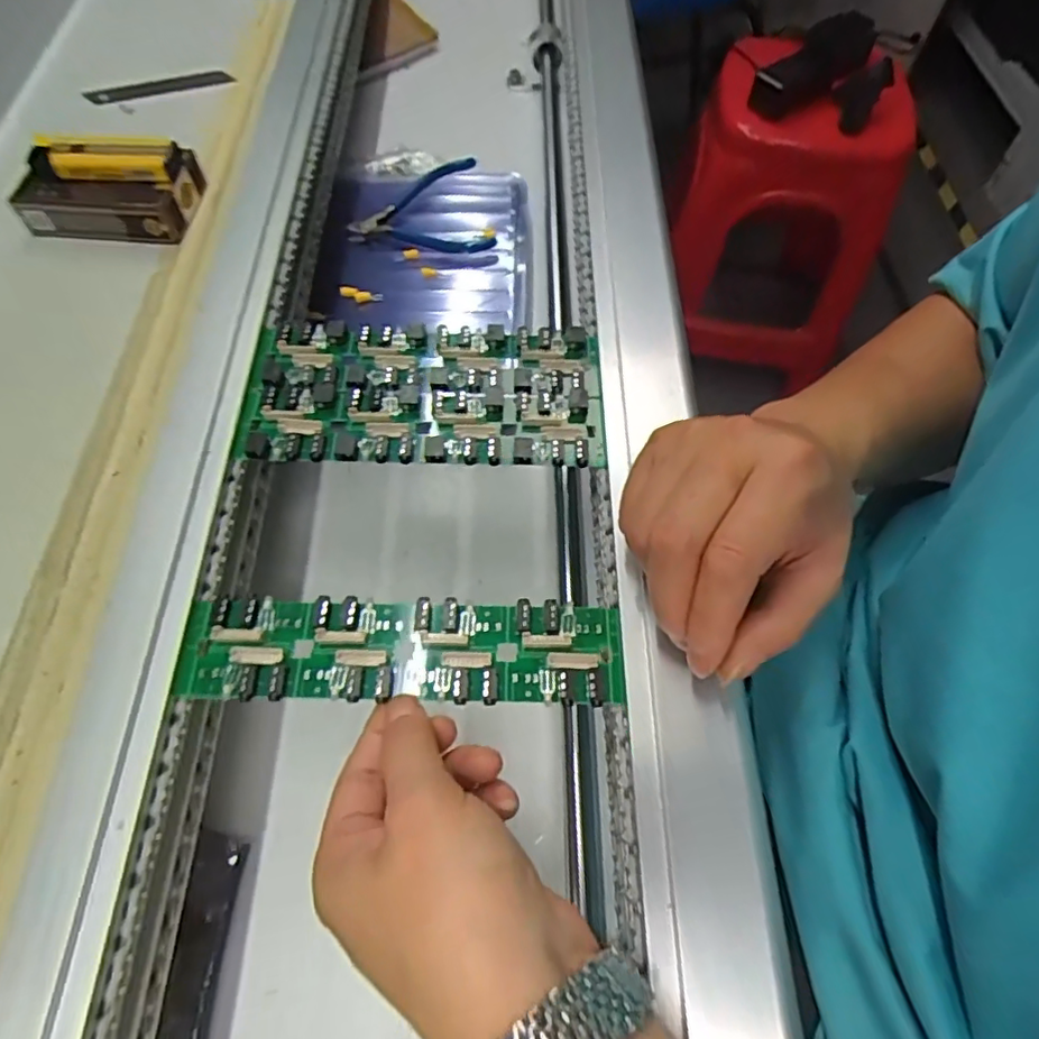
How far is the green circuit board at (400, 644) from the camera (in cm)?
27.6
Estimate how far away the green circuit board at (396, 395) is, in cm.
33.8
